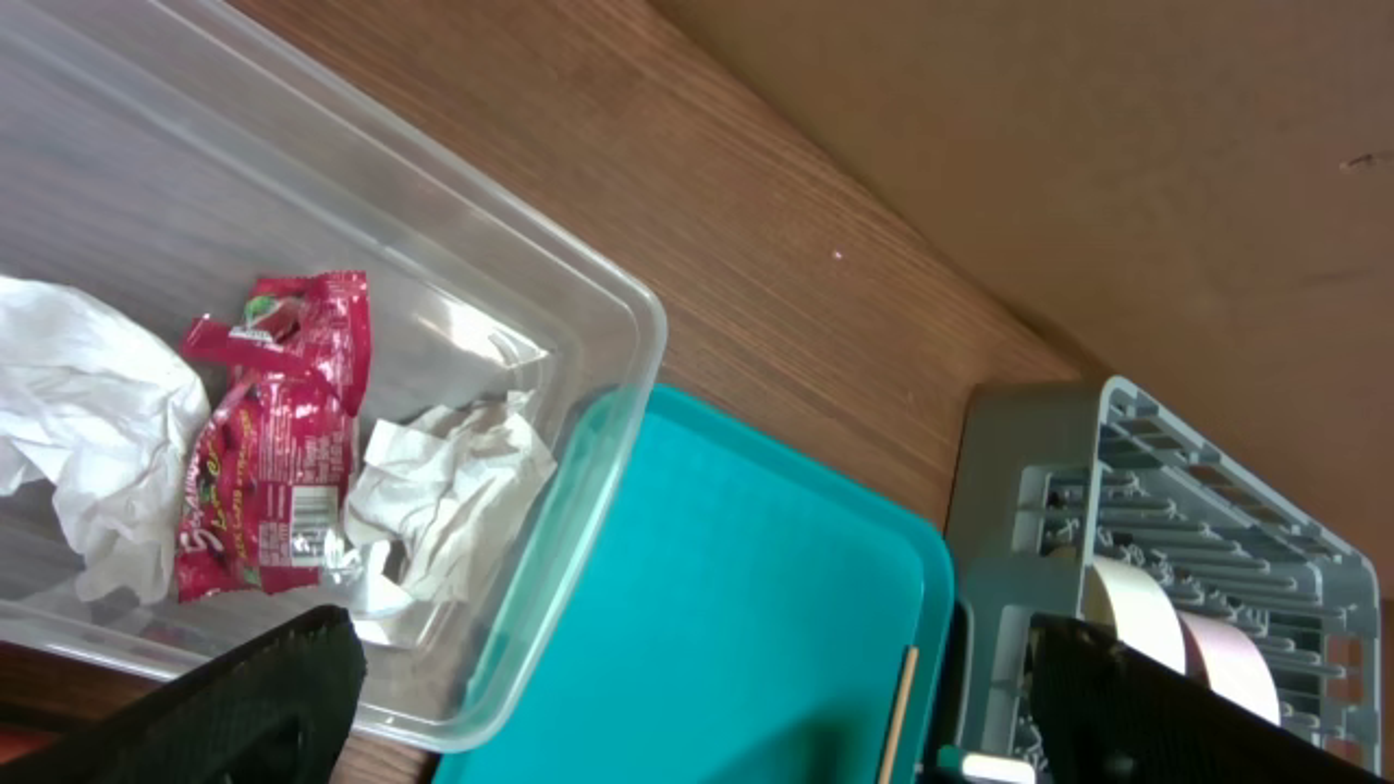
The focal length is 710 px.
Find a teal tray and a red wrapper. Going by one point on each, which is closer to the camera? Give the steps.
Teal tray: pixel (767, 580), depth: about 43.0 cm
Red wrapper: pixel (273, 464), depth: about 28.6 cm
Compare the depths: 28.6 < 43.0
Answer: red wrapper
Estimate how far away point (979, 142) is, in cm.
44.1
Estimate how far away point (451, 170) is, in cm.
25.8
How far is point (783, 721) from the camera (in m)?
0.423
